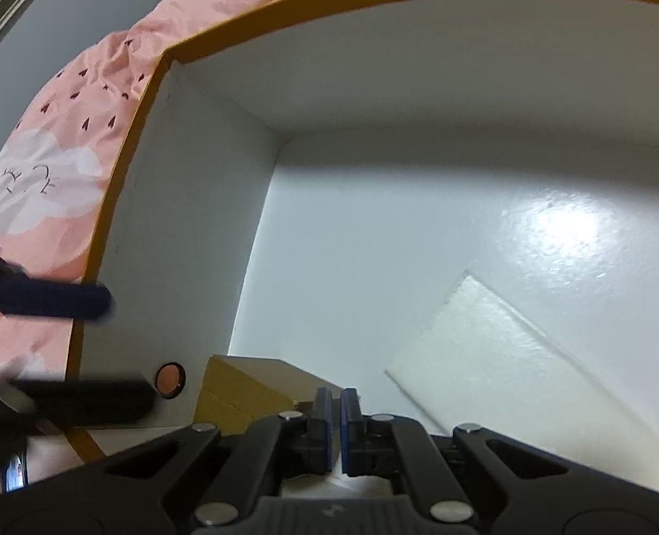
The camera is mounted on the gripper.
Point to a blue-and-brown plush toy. This image doesn't seem to have a blue-and-brown plush toy in it.
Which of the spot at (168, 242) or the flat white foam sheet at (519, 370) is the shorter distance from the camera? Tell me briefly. That's the flat white foam sheet at (519, 370).
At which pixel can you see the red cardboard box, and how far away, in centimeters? No red cardboard box in view, so I can't say.
